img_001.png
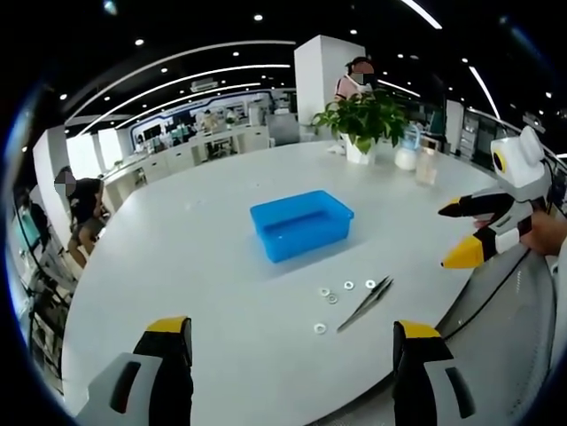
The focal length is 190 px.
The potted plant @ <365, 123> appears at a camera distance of 0.53 m.
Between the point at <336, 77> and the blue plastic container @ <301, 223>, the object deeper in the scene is the point at <336, 77>.
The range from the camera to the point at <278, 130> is 2.32 m.
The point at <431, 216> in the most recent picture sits 0.40 m from the camera.
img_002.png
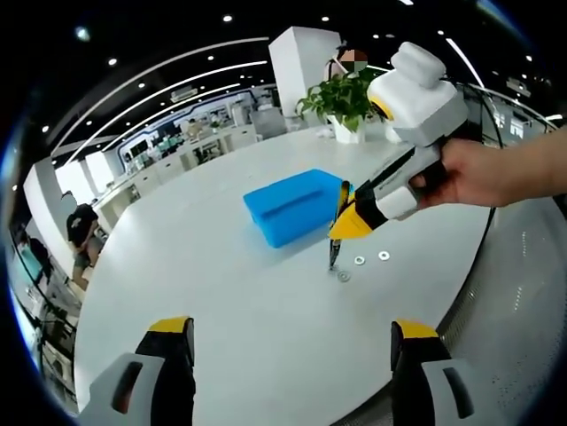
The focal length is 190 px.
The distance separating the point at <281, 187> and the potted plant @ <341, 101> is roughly 0.49 m.
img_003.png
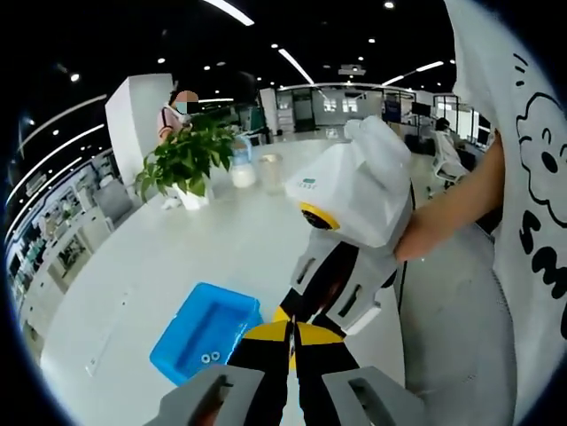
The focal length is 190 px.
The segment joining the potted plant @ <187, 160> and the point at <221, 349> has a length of 0.49 m.
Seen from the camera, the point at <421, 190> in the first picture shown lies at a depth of 0.52 m.
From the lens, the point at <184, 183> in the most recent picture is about 0.52 m away.
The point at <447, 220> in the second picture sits 0.27 m from the camera.
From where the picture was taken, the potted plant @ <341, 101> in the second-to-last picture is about 0.56 m away.
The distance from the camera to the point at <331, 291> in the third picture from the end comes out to 0.26 m.
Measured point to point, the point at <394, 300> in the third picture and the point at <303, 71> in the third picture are 6.35 m apart.
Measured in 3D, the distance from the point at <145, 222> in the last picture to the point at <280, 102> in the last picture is 5.96 m.
